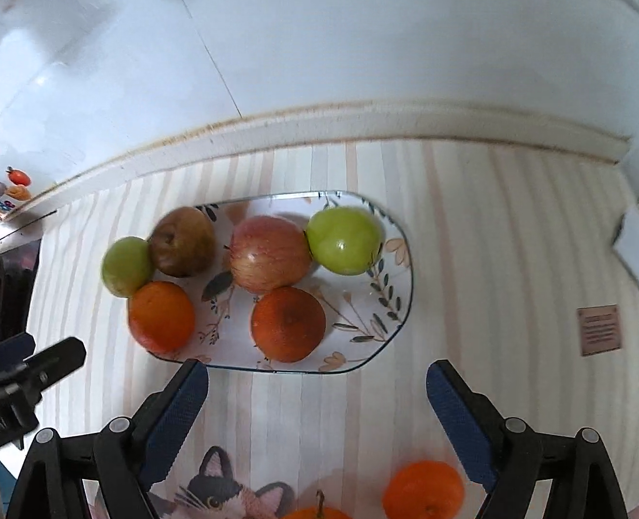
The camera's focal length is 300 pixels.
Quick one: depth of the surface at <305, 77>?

around 260 millimeters

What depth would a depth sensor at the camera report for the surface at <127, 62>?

around 206 millimeters

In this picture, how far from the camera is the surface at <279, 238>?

around 220 millimeters

